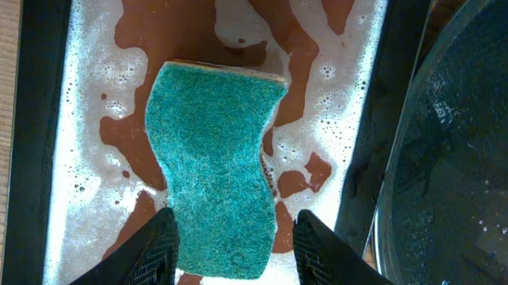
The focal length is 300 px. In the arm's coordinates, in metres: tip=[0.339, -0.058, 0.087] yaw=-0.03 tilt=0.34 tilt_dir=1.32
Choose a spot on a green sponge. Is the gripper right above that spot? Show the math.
Green sponge: at (213, 165)
Where the gripper would land: (225, 166)
Error right in the picture ≈ -0.006 m
Error up in the picture ≈ 0.001 m
Picture right, in the arm's axes = (cos(yaw), sin(yaw)) = (cos(-0.03), sin(-0.03)) = (1.000, -0.030)
Picture up, in the arm's axes = (-sin(yaw), cos(yaw)) = (0.030, 1.000)
Move = error right × picture right + error up × picture up = -0.006 × (1.000, -0.030) + 0.001 × (0.030, 1.000) = (-0.006, 0.001) m
Target = tip + move = (0.339, -0.058) + (-0.006, 0.001) = (0.333, -0.057) m
Length of the move = √((-0.006)² + 0.001²) = 0.006 m
Lined up (within 0.02 m)? 0.006 < 0.02, so yes
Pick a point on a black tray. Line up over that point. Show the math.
Black tray: at (35, 91)
Where the gripper would land: (225, 166)
Error right in the picture ≈ -0.105 m
Error up in the picture ≈ 0.039 m
Picture right, in the arm's axes = (cos(yaw), sin(yaw)) = (cos(-0.03), sin(-0.03)) = (1.000, -0.030)
Picture up, in the arm's axes = (-sin(yaw), cos(yaw)) = (0.030, 1.000)
Move = error right × picture right + error up × picture up = -0.105 × (1.000, -0.030) + 0.039 × (0.030, 1.000) = (-0.104, 0.042) m
Target = tip + move = (0.339, -0.058) + (-0.104, 0.042) = (0.235, -0.016) m
Length of the move = √((-0.104)² + 0.042²) = 0.112 m
Lined up already (within 0.02 m)? 0.112 ≥ 0.02, so no
